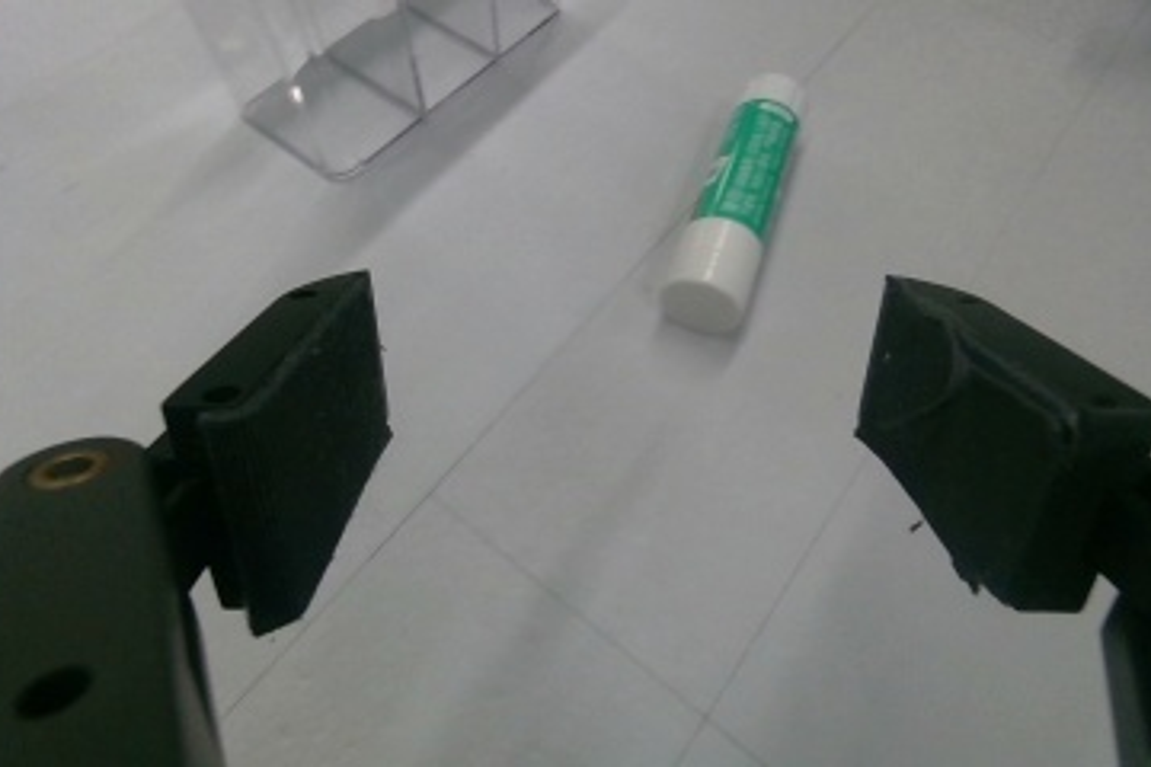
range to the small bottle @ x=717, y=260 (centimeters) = 20.2
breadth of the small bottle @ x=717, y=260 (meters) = 0.022
